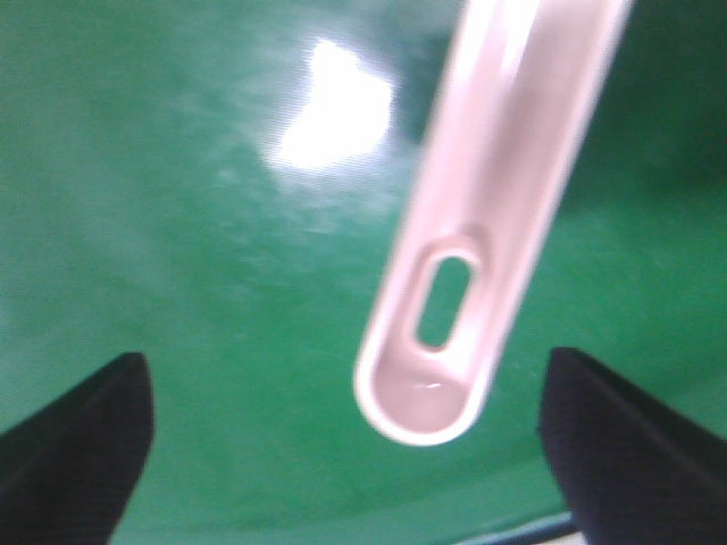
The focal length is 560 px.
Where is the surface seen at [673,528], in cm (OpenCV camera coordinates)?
(4.2, 3.6, 7.3)

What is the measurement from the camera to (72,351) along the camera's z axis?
1.036 ft

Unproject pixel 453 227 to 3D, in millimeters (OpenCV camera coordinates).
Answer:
(34, -6, 183)

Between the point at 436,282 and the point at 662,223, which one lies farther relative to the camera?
the point at 436,282

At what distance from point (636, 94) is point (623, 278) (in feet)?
0.218

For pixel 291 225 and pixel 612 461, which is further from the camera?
pixel 291 225

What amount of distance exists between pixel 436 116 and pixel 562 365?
11.2cm

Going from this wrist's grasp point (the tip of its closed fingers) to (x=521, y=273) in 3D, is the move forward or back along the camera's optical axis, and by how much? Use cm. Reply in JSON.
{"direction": "forward", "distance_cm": 5.9}

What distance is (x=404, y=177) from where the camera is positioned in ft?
0.701

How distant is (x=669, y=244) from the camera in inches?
7.75

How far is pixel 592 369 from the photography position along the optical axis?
10.4 cm

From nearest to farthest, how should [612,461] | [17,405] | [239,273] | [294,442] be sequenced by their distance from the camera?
[612,461] → [239,273] → [294,442] → [17,405]

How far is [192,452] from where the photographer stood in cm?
32.5

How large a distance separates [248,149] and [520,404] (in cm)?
15.9

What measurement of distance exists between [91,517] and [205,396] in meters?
0.223

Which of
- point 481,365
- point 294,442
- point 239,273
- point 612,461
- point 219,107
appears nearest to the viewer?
point 612,461

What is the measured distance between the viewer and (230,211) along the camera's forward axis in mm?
244

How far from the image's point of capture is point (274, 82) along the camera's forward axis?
21.2 cm

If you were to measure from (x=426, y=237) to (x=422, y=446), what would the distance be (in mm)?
163

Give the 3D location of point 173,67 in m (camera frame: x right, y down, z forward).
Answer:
(-0.069, -0.071, 0.221)

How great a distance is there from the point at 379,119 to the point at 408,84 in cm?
1.6

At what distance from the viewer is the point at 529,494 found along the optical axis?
26.5cm

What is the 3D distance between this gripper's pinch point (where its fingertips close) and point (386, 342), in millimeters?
24

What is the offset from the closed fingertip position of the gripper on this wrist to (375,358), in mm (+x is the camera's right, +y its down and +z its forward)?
(6, -2, 21)

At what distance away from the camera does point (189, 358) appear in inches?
11.47

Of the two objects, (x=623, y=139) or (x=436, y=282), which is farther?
(x=436, y=282)

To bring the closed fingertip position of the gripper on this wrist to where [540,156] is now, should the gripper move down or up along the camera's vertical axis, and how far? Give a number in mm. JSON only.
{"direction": "up", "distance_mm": 58}
